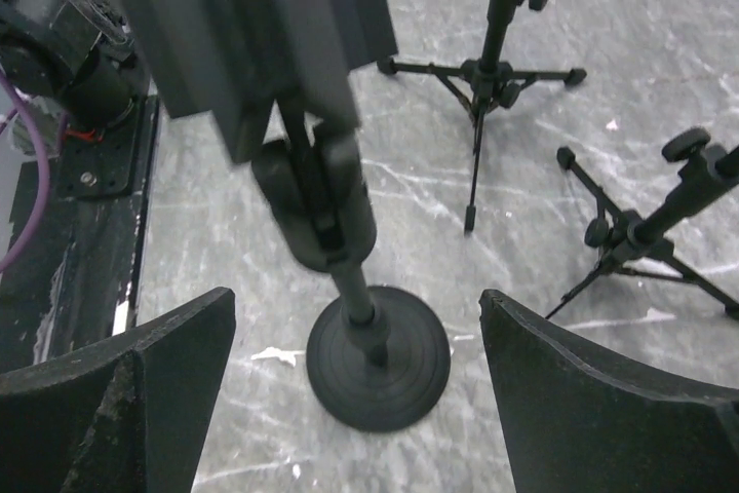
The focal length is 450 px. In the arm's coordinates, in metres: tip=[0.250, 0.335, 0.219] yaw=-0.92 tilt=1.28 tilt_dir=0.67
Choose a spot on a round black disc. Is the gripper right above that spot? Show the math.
Round black disc: pixel (378, 397)
Going straight down, the gripper lands at: (355, 300)
Error right in the picture ≈ -0.004 m
Error up in the picture ≈ -0.016 m
Picture right, in the arm's axes = (cos(yaw), sin(yaw)) = (cos(-0.92), sin(-0.92)) = (0.606, -0.796)
Picture up, in the arm's axes = (-sin(yaw), cos(yaw)) = (0.796, 0.606)
Move = error right × picture right + error up × picture up = -0.004 × (0.606, -0.796) + (-0.016) × (0.796, 0.606) = (-0.015, -0.007) m
New position = tip + move = (0.250, 0.335) + (-0.015, -0.007) = (0.235, 0.328) m
Distance to move = √((-0.015)² + (-0.007)²) = 0.017 m
Lined up (within 0.02 m)? 0.017 < 0.02, so yes
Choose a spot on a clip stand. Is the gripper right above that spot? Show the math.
Clip stand: pixel (490, 74)
Going straight down, the gripper lands at: (355, 300)
Error right in the picture ≈ 0.090 m
Error up in the picture ≈ 0.223 m
Picture right, in the arm's axes = (cos(yaw), sin(yaw)) = (cos(-0.92), sin(-0.92)) = (0.606, -0.796)
Picture up, in the arm's axes = (-sin(yaw), cos(yaw)) = (0.796, 0.606)
Move = error right × picture right + error up × picture up = 0.090 × (0.606, -0.796) + 0.223 × (0.796, 0.606) = (0.232, 0.063) m
New position = tip + move = (0.250, 0.335) + (0.232, 0.063) = (0.482, 0.398) m
Distance to move = √(0.232² + 0.063²) = 0.240 m
Lined up (within 0.02 m)? 0.240 ≥ 0.02, so no
